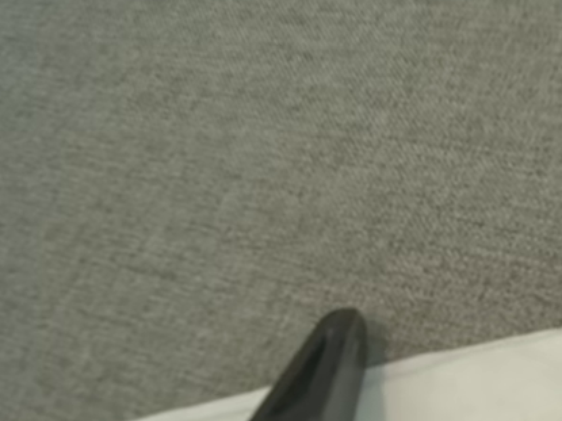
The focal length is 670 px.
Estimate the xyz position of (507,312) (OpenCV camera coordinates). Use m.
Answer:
(0.032, 0.014, 0.091)

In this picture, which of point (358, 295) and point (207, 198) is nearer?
point (358, 295)

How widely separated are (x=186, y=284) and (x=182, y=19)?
0.063m

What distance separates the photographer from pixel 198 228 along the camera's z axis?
0.120 metres

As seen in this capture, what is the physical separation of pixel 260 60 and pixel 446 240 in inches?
2.18

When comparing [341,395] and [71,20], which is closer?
[341,395]

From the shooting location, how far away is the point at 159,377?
108mm

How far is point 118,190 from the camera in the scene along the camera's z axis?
131 millimetres

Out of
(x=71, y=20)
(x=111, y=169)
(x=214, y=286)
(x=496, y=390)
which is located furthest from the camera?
(x=71, y=20)

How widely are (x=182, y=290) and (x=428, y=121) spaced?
1.94 inches

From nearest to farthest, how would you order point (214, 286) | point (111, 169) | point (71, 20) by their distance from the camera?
point (214, 286), point (111, 169), point (71, 20)

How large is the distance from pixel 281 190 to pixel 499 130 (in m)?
0.038

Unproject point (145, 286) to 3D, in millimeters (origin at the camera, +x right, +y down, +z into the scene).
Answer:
(-21, 13, 118)

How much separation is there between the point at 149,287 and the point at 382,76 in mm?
54

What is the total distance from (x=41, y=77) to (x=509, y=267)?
0.107 metres

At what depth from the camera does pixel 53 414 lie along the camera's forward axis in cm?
11.3

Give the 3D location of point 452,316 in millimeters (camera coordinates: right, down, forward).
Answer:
(25, 15, 94)

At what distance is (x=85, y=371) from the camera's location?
0.114m

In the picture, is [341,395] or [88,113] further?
[88,113]

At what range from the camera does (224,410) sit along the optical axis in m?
0.101

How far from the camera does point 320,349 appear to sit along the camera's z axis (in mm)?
92

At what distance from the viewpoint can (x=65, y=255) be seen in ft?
0.418

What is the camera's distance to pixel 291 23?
13.8 cm
